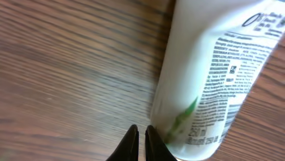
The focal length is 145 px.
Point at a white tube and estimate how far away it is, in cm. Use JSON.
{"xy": [209, 76], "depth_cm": 9.2}
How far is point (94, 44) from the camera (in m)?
0.110
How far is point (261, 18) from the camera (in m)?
0.084
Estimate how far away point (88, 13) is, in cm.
10.0
